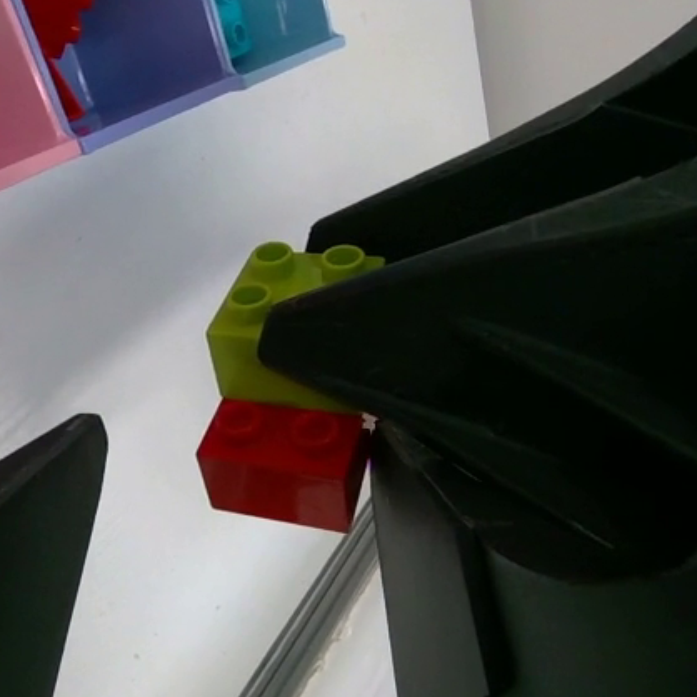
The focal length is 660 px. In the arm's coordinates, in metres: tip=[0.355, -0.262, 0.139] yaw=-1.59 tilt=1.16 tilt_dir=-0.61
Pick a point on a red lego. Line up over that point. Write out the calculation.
Red lego: at (275, 462)
Spot straight below the gripper: (228, 434)
Gap right in the picture ≈ -0.009 m, ignoring height (the point only appears right of the landing spot because of the viewpoint)
Gap up in the picture ≈ -0.003 m
Picture right, in the arm's axes = (cos(yaw), sin(yaw)) = (cos(-1.59), sin(-1.59)) = (-0.019, -1.000)
Picture up, in the arm's axes = (-sin(yaw), cos(yaw)) = (1.000, -0.019)
Move = gap right × picture right + gap up × picture up = -0.009 × (-0.019, -1.000) + (-0.003) × (1.000, -0.019) = (-0.003, 0.009) m
Goal = tip + move = (0.355, -0.262) + (-0.003, 0.009) = (0.352, -0.253) m
Distance to move = √((-0.003)² + 0.009²) = 0.009 m
Already lined up (within 0.02 m)? 0.009 < 0.02, so yes
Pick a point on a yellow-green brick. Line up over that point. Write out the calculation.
Yellow-green brick: at (279, 272)
Spot straight below the gripper: (228, 434)
Gap right in the picture ≈ 0.000 m
Gap up in the picture ≈ 0.035 m
Picture right, in the arm's axes = (cos(yaw), sin(yaw)) = (cos(-1.59), sin(-1.59)) = (-0.019, -1.000)
Picture up, in the arm's axes = (-sin(yaw), cos(yaw)) = (1.000, -0.019)
Move = gap right × picture right + gap up × picture up = 0.000 × (-0.019, -1.000) + 0.035 × (1.000, -0.019) = (0.035, -0.001) m
Goal = tip + move = (0.355, -0.262) + (0.035, -0.001) = (0.390, -0.263) m
Distance to move = √(0.035² + (-0.001)²) = 0.035 m
Already lined up (within 0.02 m)? 0.035 ≥ 0.02, so no
